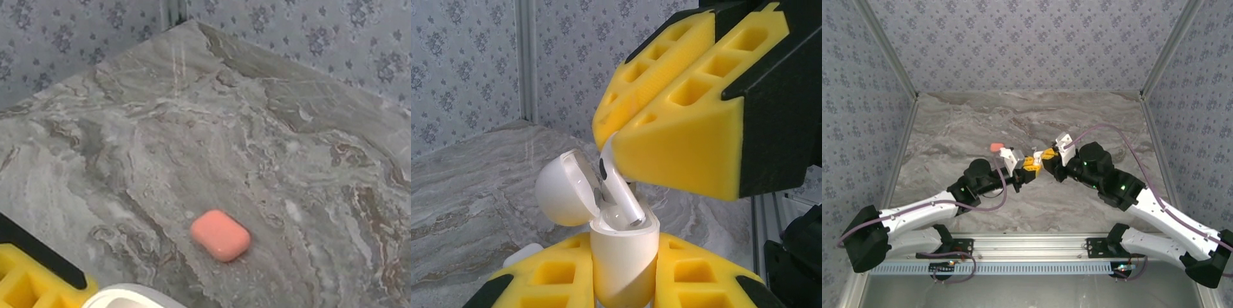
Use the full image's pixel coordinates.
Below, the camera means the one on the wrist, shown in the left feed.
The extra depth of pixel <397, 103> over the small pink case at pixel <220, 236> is 22.5 cm.
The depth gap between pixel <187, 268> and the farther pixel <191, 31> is 39.8 cm.
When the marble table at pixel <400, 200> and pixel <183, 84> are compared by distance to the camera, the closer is the marble table at pixel <400, 200>.
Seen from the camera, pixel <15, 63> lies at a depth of 74.5 cm.
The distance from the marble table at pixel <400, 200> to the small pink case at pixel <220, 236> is 21.2 cm.
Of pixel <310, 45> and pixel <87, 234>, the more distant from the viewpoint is pixel <310, 45>.
